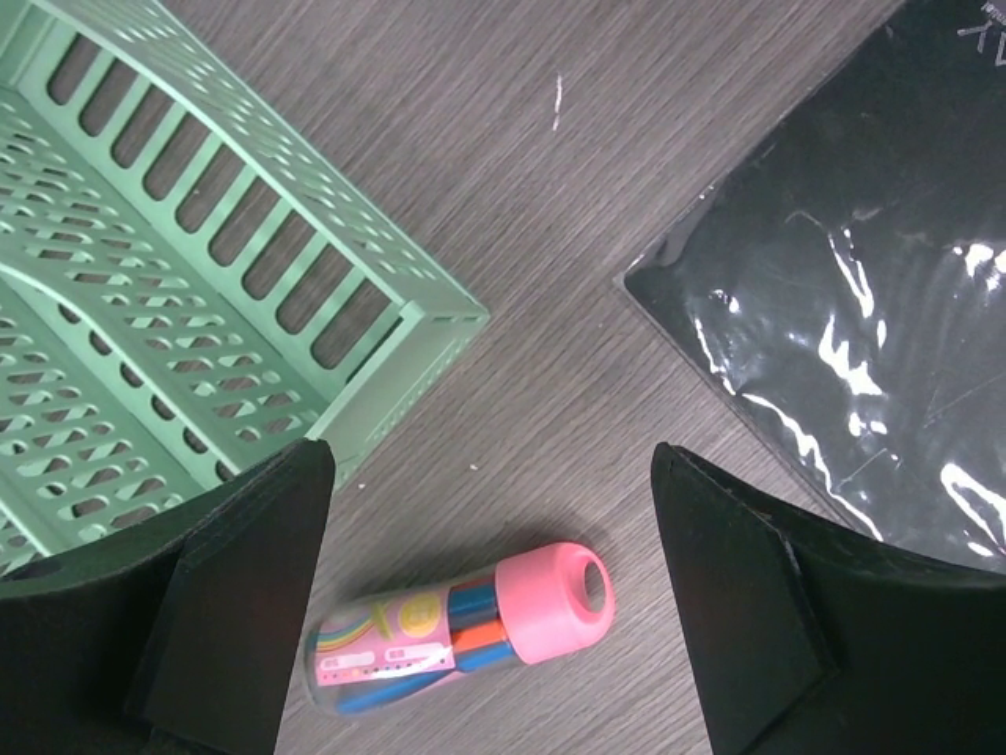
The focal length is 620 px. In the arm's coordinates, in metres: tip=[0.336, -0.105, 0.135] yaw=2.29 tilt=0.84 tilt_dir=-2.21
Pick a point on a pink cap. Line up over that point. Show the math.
Pink cap: pixel (550, 620)
Spot straight below the gripper: (557, 406)
Error right in the picture ≈ 0.003 m
Error up in the picture ≈ -0.077 m
Picture right, in the arm's axes = (cos(yaw), sin(yaw)) = (cos(2.29), sin(2.29)) = (-0.659, 0.752)
Picture up, in the arm's axes = (-sin(yaw), cos(yaw)) = (-0.752, -0.659)
Move = error right × picture right + error up × picture up = 0.003 × (-0.659, 0.752) + (-0.077) × (-0.752, -0.659) = (0.056, 0.053) m
New position = tip + move = (0.336, -0.105) + (0.056, 0.053) = (0.392, -0.052) m
Distance to move = √(0.056² + 0.053²) = 0.077 m
Lined up already (within 0.02 m)? 0.077 ≥ 0.02, so no
